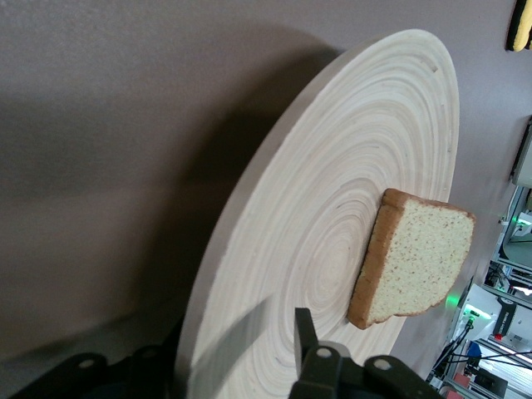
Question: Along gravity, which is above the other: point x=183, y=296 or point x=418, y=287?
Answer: Point x=418, y=287.

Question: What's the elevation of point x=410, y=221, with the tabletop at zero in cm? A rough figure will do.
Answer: 4 cm.

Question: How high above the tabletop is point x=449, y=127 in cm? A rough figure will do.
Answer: 4 cm.

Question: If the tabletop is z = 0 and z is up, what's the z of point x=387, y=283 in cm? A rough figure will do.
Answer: 3 cm.

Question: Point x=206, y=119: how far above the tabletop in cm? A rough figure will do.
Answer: 0 cm.

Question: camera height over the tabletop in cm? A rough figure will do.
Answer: 11 cm.

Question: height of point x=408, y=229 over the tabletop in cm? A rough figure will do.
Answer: 4 cm.

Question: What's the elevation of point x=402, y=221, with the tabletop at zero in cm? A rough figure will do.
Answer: 3 cm.

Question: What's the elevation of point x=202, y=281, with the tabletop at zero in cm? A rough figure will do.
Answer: 4 cm.

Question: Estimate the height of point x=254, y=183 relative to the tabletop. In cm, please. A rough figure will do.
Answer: 4 cm.

